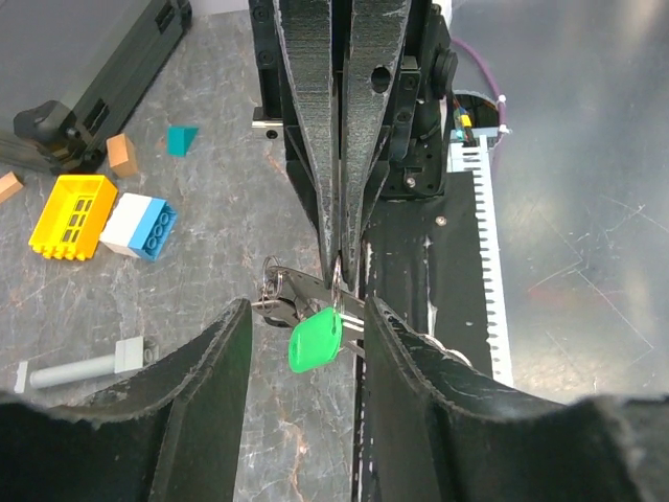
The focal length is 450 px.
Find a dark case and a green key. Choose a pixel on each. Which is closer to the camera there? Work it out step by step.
Dark case: at (32, 93), depth: about 52.6 cm
Green key: at (316, 340), depth: about 18.2 cm
Depths: 18.2 < 52.6
Answer: green key
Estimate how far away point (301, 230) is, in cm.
49.2
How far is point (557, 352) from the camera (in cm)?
38.6
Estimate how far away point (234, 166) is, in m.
0.551
